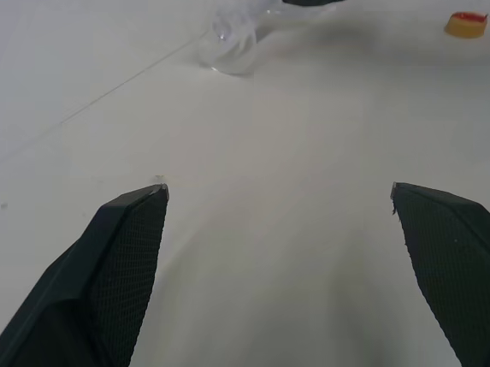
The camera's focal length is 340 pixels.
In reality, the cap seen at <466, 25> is 2.2 cm wide.
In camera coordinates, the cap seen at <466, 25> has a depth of 29.1 cm.
